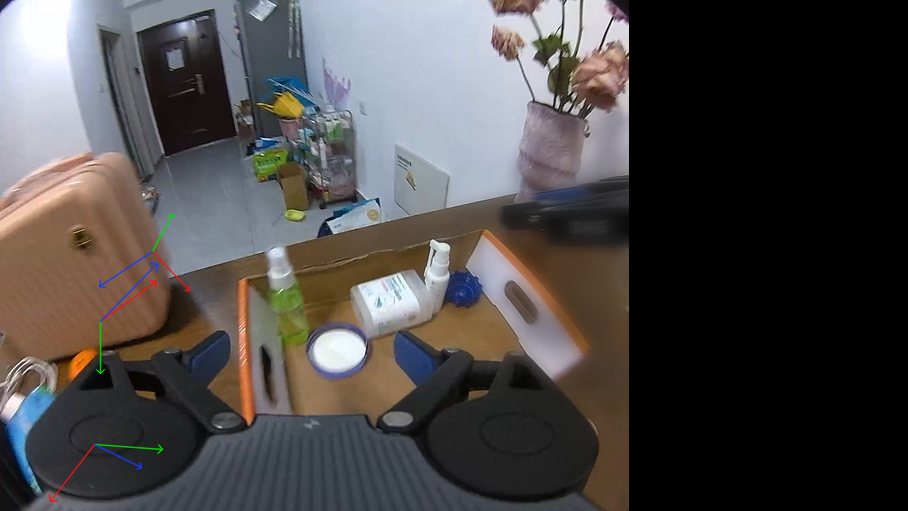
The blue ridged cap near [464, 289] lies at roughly 34.5 centimeters from the camera.
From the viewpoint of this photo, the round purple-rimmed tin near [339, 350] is 32.1 centimeters away.
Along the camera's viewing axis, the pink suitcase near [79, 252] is 24.6 centimeters out.
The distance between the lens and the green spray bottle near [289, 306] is 29.7 centimeters.
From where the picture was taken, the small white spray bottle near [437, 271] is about 30.9 centimeters away.
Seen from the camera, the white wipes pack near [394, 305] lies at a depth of 31.2 centimeters.
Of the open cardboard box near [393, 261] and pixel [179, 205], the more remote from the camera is pixel [179, 205].
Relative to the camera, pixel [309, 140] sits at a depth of 201.3 centimeters.
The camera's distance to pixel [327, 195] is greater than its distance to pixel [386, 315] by 176.9 centimeters.
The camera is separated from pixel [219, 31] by 308.3 centimeters.
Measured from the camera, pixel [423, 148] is 115.3 centimeters away.
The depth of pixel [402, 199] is 143.9 centimeters.
